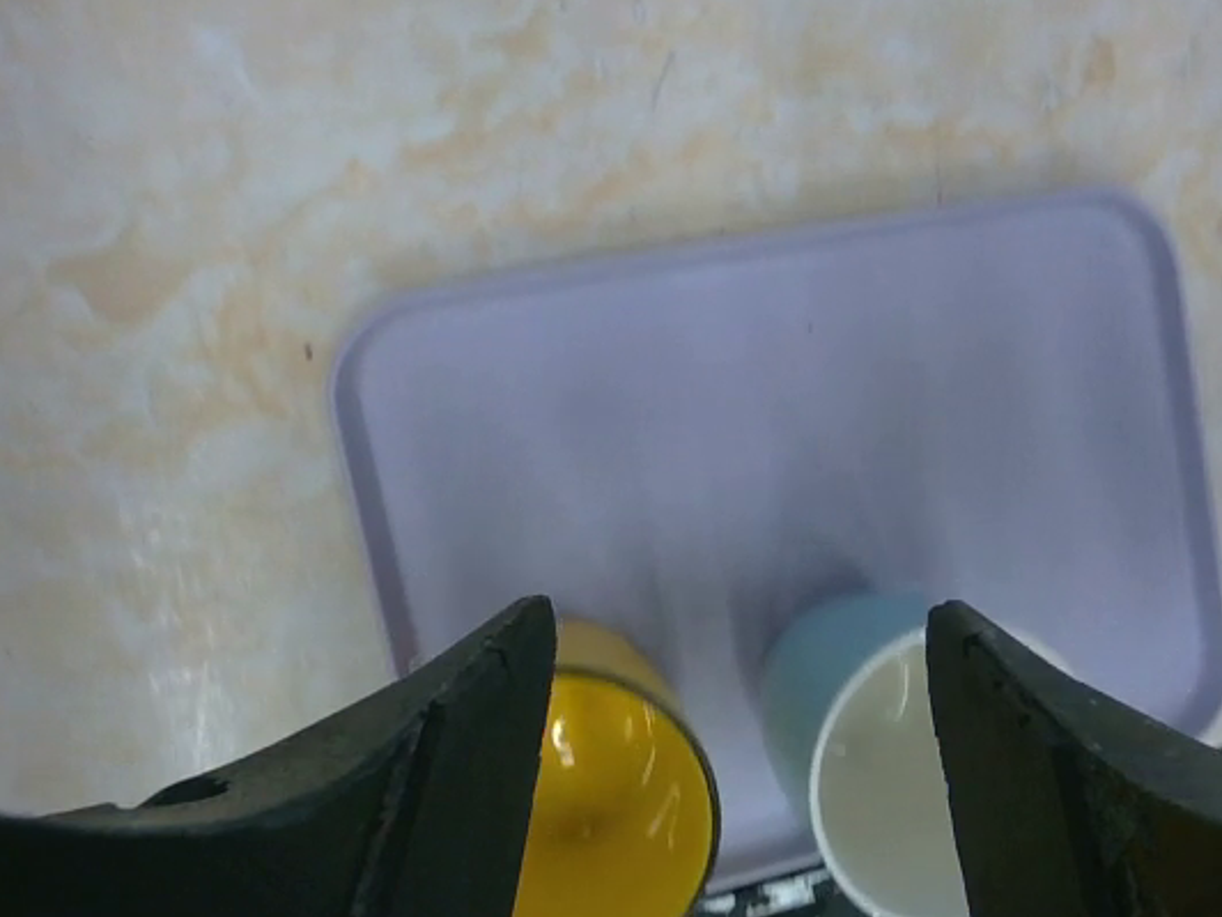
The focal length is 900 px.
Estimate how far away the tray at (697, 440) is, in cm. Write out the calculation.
Physical size ≈ 31.1 cm
Opposite edges: (383, 616), (1205, 492)
Apparent size = √((1205 − 383)² + (616 − 492)²) = 831 px
Depth = focal length × physical size ÷ apparent size = 900 × 31.1 ÷ 831 = 33.7 cm
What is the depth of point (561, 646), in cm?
25.4
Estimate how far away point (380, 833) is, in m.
0.079
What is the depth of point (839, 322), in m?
0.322
